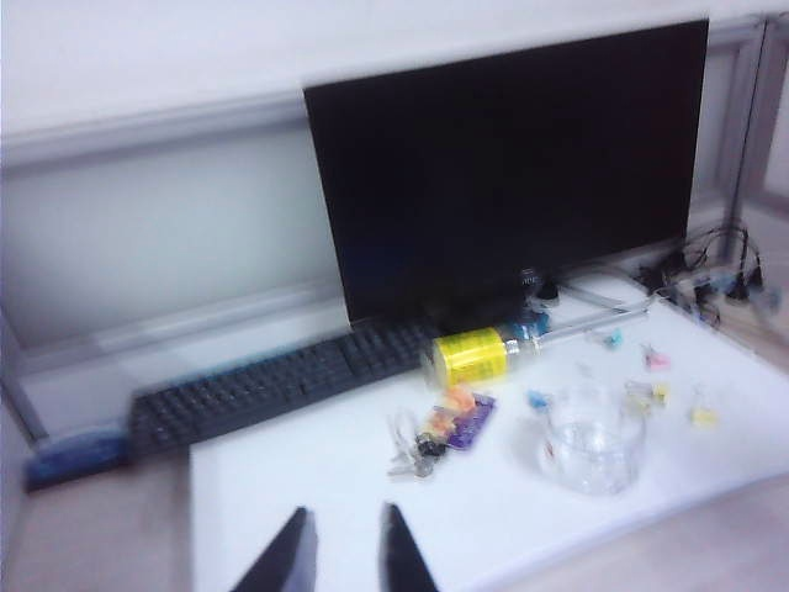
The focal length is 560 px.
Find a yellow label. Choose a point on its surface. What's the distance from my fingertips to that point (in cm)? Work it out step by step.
Where the fingertips would meet: at (350, 521), depth ~ 9.5 cm
Yellow label: at (475, 354), depth ~ 73.4 cm
Forward = object depth - fingertip depth = 73.4 - 9.5 = 63.9 cm
Right of the fingertips ~ 10.2 cm
Down from the fingertips ~ 3.7 cm
Total distance = sqrt(forward**2 + right**2 + down**2) = sqrt(63.9**2 + 10.2**2 + 3.7**2) = 64.8 cm
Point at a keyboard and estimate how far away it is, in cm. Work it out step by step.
Position in the image: (181, 413)
Edges: (129, 430), (435, 336)
Apparent size = sqrt((435 - 129)**2 + (430 - 336)**2) = 320 px
Actual size ~ 42.9 cm
Depth = focal length * actual size / apparent size = 560 * 42.9 / 320 = 75.1 cm
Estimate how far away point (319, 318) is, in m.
0.85
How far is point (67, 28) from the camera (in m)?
0.63
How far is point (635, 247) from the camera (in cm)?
86.6
